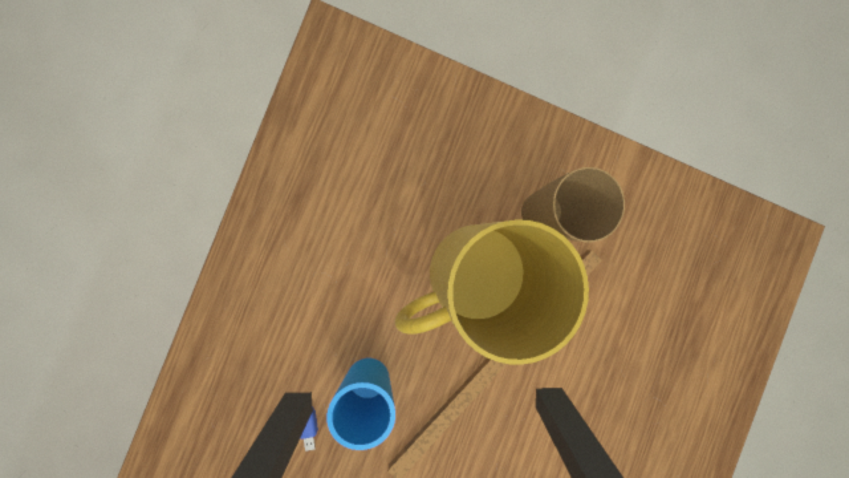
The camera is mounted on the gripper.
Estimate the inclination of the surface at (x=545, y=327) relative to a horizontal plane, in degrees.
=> 90
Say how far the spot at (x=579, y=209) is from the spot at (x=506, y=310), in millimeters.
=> 107
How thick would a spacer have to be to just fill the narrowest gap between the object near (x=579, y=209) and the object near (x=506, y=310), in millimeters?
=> 11
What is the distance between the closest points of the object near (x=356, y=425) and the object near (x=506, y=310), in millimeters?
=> 42
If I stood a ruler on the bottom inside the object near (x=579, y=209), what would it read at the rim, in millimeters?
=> 76
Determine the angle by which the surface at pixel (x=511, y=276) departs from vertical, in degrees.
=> 90
